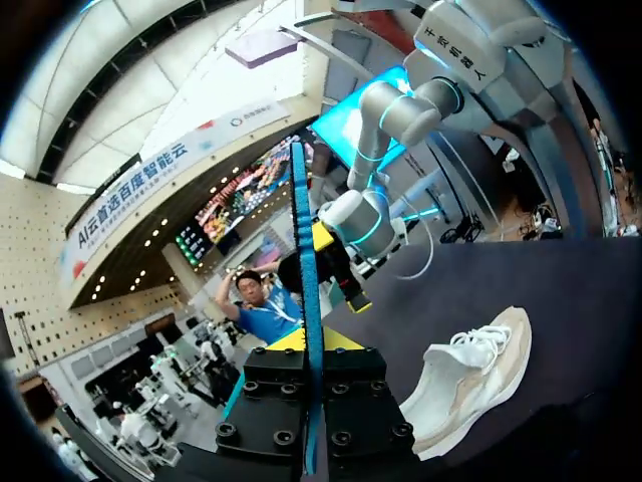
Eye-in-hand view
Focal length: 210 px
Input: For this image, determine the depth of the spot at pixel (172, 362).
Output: roughly 4.02 metres
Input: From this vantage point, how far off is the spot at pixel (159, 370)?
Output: roughly 3.67 metres
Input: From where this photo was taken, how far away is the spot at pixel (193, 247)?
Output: roughly 6.26 metres
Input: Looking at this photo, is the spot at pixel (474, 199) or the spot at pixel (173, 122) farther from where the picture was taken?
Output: the spot at pixel (173, 122)
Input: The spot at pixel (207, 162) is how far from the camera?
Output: roughly 4.68 metres
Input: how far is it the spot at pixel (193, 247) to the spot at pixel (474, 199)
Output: roughly 7.39 metres
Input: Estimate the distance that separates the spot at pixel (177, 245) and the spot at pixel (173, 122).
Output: roughly 4.26 metres
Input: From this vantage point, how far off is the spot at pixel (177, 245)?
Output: roughly 6.32 metres
